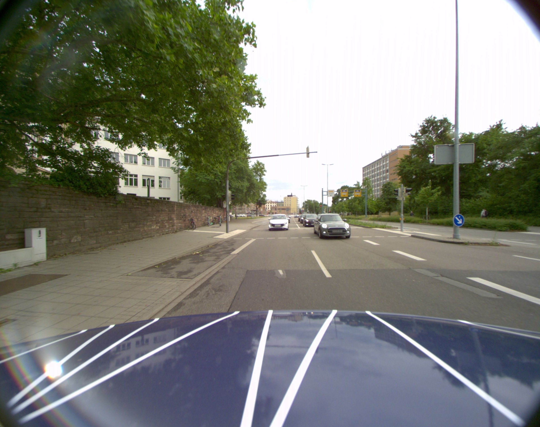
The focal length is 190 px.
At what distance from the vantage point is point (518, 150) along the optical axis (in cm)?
1830

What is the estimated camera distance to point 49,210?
5.93m

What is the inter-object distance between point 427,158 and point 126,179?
44636mm

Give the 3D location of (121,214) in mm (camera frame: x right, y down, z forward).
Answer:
(-6955, -60, 8800)

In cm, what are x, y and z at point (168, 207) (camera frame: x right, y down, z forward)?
(-701, -52, 1301)

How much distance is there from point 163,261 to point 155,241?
14.7ft

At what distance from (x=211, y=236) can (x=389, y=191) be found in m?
60.2

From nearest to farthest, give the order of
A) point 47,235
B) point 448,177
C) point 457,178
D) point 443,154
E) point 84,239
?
point 47,235
point 84,239
point 443,154
point 457,178
point 448,177

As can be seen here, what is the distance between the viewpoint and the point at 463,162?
9390mm

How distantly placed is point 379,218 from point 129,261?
136 feet

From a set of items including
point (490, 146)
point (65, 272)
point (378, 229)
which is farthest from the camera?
point (490, 146)

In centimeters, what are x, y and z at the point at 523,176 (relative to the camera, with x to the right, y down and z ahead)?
(2645, -404, 1984)

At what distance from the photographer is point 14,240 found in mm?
5104

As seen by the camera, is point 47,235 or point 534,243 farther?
point 534,243

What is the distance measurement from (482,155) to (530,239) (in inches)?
893

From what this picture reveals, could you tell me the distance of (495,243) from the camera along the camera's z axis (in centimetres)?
969

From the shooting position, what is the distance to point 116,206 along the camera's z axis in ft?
27.6

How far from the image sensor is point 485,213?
22.7 meters

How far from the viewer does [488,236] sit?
42.9 feet

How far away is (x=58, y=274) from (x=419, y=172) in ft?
140

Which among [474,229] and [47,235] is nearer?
[47,235]

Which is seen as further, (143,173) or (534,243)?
(143,173)

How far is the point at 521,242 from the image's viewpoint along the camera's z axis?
10145 millimetres
